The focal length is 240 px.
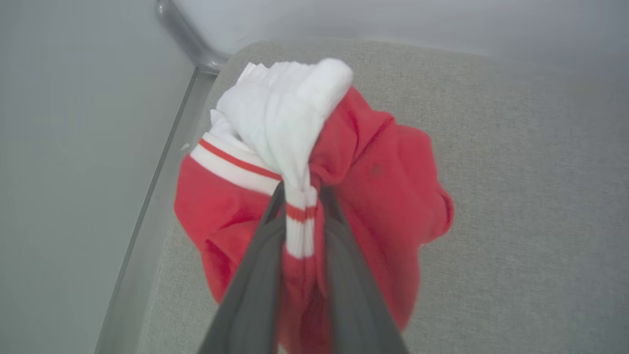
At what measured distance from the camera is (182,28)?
0.510m

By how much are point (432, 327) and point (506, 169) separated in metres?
0.167

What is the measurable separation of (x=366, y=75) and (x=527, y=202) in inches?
8.32

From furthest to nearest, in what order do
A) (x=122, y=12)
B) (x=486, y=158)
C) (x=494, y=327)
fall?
(x=122, y=12)
(x=486, y=158)
(x=494, y=327)

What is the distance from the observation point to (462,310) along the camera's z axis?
19.9cm

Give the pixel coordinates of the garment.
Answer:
(383,182)

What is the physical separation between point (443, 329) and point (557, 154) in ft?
0.698

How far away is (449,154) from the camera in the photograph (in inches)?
9.57

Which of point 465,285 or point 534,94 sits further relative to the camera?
point 534,94

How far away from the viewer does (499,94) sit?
0.268m

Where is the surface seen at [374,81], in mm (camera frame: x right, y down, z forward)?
(73, -104, 278)

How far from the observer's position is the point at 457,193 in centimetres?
22.9

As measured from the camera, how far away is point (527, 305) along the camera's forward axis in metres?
0.196

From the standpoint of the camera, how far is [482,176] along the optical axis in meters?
0.233

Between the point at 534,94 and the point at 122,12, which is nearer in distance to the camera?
the point at 534,94

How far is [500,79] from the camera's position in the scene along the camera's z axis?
0.276 metres

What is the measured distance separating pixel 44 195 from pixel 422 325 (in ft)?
1.589

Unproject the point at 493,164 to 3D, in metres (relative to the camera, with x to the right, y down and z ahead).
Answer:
(0.183, -0.006, 0.237)
